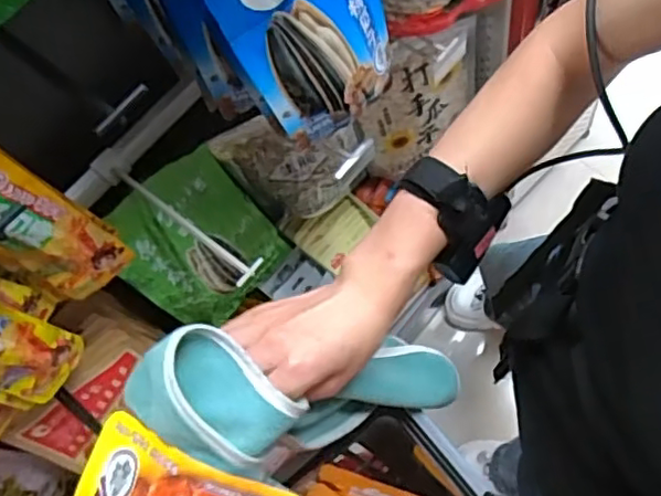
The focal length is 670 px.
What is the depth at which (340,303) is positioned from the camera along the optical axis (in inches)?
16.26

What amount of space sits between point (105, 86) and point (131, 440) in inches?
21.81

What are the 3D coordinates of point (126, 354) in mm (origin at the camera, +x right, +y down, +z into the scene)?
(-224, 120, 794)

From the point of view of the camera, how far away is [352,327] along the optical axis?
1.329 feet

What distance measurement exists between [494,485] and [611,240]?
3.042 feet

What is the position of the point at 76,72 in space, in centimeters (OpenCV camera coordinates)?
(-28.7, -20.3, 83.3)

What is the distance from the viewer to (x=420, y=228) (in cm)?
41.5

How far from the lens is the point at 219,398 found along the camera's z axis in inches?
15.00

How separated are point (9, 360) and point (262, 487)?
327 millimetres

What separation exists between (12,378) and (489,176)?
1.478 feet

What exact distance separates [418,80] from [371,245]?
524 millimetres

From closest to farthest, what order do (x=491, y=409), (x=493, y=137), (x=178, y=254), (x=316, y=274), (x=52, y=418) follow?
(x=493, y=137)
(x=52, y=418)
(x=178, y=254)
(x=316, y=274)
(x=491, y=409)

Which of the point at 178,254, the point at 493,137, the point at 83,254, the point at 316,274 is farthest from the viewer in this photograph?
the point at 316,274

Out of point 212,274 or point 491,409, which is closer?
point 212,274

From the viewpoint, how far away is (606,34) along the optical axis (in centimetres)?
34.8

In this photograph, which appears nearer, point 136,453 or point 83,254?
point 136,453

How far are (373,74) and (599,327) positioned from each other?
367 mm

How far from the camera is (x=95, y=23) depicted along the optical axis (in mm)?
817

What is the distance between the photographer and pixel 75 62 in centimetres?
82.6

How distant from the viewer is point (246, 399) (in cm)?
37.4

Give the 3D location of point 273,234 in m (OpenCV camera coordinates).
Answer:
(-0.077, -0.019, 0.988)

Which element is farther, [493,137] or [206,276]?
[206,276]

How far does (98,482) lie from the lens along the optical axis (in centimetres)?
41.9
